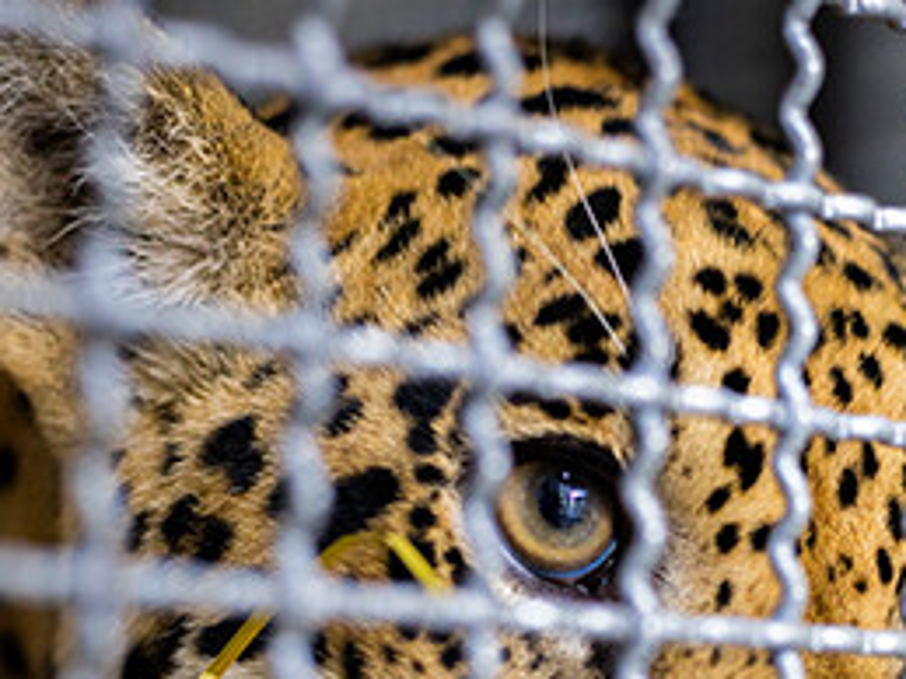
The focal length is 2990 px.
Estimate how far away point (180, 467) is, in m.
0.696
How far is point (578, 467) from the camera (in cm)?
66.2
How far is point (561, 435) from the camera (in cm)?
65.6
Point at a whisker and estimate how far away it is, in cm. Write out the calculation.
Position in the image: (571, 169)
Endpoints: (540, 1), (627, 355)
Size in pixels = √((627 - 540)² + (355 - 1)²) = 365 px
Real size ≈ 8.0 cm
Depth = focal length · real size / size in pixels = 2990 · 8.0 / 365 = 65.5 cm
